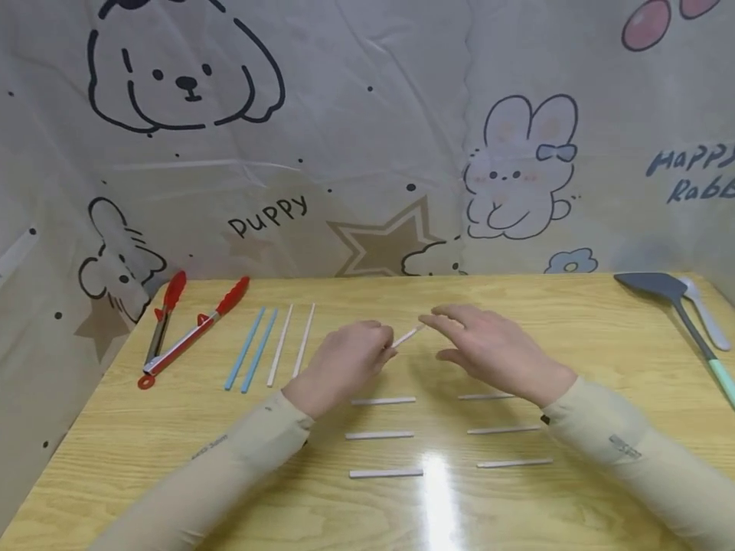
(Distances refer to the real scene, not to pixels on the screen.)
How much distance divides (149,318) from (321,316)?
11.64 inches

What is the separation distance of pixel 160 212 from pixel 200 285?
0.567ft

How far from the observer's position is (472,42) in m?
0.421

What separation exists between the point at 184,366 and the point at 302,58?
1.649 ft

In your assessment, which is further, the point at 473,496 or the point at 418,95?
the point at 418,95

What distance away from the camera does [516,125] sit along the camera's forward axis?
0.495 m

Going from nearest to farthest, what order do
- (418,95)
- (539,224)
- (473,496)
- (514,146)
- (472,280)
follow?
(473,496) → (418,95) → (514,146) → (539,224) → (472,280)

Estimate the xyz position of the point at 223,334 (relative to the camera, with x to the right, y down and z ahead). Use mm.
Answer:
(-233, 107, 618)

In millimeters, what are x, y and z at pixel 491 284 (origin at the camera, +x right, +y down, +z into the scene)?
(226, 18, 677)

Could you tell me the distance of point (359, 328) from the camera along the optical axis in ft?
1.366

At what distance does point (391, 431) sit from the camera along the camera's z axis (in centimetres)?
48.4

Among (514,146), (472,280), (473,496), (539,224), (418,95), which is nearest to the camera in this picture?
(473,496)

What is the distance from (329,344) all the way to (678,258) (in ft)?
2.075

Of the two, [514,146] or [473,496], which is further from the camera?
[514,146]

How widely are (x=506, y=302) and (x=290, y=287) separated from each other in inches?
15.13

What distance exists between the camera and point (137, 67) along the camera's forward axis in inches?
17.36

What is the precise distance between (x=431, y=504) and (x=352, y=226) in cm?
42.9

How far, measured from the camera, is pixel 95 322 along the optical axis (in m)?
0.550

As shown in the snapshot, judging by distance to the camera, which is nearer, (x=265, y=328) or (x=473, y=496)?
(x=473, y=496)

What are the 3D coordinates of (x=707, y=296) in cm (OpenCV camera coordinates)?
(56.7, 4.0, 61.5)

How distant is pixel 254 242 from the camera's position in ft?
2.122

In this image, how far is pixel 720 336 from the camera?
0.557 meters

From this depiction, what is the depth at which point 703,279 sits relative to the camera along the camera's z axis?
2.117ft
